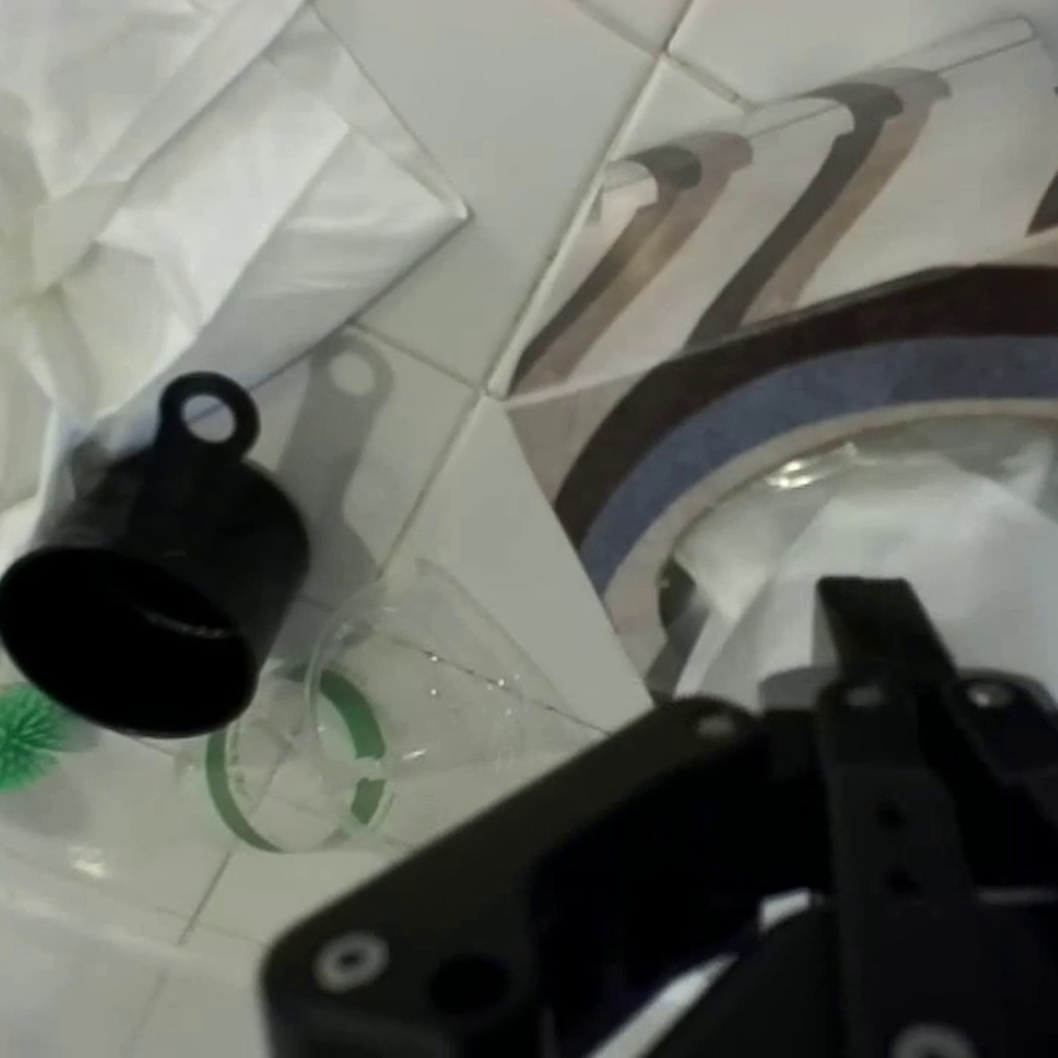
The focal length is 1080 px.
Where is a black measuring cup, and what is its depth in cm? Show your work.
Position in the image: (138, 612)
Endpoints: (67, 708), (267, 477)
Span in pixels = sqrt((267 - 67)^2 + (708 - 477)^2) = 306 px
True span ≈ 9.5 cm
Depth = focal length * true span / span in pixels = 1080 * 9.5 / 306 = 33.5 cm
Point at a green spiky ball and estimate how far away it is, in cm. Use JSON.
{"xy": [8, 747], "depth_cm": 40.3}
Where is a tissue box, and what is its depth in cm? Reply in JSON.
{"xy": [889, 259], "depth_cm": 16.9}
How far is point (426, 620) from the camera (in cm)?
38.9
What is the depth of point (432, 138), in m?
0.29
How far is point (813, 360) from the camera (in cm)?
17.1
